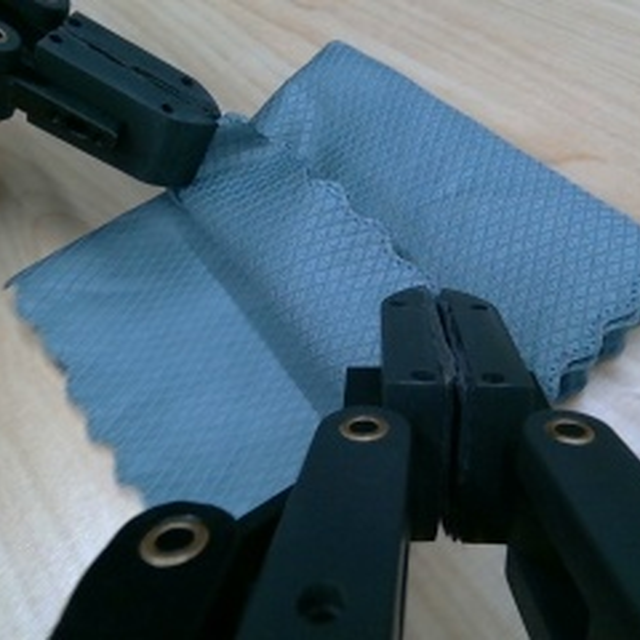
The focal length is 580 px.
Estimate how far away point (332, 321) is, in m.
0.112
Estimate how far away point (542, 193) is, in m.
0.127
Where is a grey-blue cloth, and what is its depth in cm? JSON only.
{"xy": [201, 310], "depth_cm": 14.7}
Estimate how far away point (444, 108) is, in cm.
15.8
